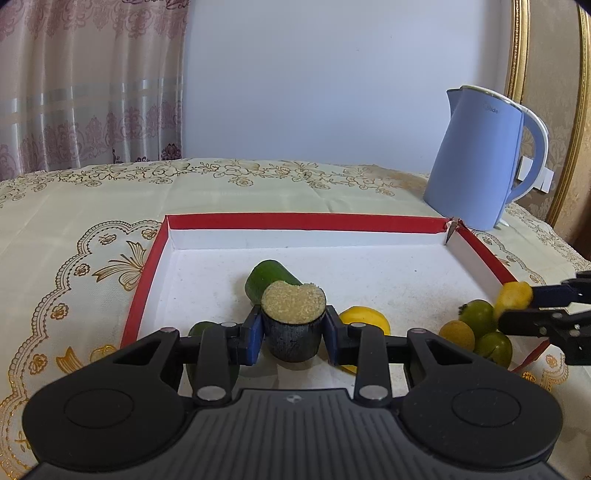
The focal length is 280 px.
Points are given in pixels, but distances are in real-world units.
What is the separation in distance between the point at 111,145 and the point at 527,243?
47.51 inches

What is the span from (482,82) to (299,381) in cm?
110.1

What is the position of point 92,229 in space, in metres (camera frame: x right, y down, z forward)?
(-0.226, -0.018, 0.250)

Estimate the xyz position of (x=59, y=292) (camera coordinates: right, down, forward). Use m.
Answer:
(-0.198, 0.040, 0.169)

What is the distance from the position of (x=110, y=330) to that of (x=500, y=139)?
53.4 centimetres

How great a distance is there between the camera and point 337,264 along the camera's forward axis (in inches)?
9.89

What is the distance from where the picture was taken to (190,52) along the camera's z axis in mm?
899

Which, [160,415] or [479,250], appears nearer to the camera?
[160,415]

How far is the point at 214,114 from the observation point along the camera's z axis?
1036 millimetres

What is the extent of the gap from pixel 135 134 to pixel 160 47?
381 millimetres

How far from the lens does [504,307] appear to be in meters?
0.155

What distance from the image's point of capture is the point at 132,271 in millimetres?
209

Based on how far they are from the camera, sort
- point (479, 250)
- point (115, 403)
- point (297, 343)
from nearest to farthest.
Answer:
1. point (115, 403)
2. point (297, 343)
3. point (479, 250)

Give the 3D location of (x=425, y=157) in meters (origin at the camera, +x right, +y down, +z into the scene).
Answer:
(0.518, -0.343, 0.956)

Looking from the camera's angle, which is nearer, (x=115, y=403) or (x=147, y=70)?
(x=115, y=403)

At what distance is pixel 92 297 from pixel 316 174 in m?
0.391

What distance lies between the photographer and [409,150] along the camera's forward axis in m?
0.956

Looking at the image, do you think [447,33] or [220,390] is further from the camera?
[447,33]

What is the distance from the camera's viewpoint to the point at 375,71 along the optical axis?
812mm

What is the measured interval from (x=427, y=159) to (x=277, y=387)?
1062 mm

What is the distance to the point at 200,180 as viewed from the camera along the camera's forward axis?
0.382 meters

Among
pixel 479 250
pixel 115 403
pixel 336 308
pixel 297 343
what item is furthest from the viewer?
pixel 479 250

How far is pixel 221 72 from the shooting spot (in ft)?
3.066
